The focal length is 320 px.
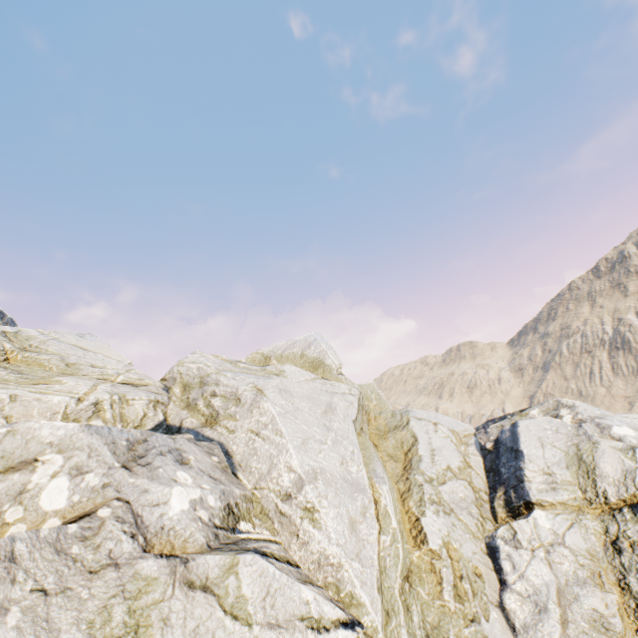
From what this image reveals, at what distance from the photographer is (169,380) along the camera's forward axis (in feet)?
38.5

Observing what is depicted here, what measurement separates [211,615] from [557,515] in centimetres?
864

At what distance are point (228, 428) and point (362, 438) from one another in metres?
4.59

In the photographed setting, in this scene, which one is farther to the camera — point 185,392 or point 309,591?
point 185,392

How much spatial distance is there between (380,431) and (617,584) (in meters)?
6.91

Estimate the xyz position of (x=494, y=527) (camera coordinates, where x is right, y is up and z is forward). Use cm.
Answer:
(523, -621, 948)

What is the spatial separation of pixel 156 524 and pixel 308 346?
29.6ft

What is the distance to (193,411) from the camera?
10.4m

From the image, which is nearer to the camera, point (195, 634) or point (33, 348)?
point (195, 634)

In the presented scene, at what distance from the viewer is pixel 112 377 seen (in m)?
11.3

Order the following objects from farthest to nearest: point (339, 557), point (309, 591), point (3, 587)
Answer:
point (339, 557), point (309, 591), point (3, 587)

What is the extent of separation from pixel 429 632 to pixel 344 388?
6955mm

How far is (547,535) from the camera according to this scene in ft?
26.4

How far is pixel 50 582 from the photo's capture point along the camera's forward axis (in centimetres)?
498

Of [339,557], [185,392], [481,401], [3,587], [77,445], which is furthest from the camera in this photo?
[481,401]

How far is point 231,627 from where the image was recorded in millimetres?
5258

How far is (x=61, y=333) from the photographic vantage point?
13539 millimetres

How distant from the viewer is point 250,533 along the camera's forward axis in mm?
6945

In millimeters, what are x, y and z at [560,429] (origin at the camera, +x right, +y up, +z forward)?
(7892, -3596, 10414)

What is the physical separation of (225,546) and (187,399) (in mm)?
5478

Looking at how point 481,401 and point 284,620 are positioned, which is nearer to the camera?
point 284,620

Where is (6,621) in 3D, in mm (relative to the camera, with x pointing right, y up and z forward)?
(-4393, -4253, 4484)

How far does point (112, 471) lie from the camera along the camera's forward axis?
6.62m
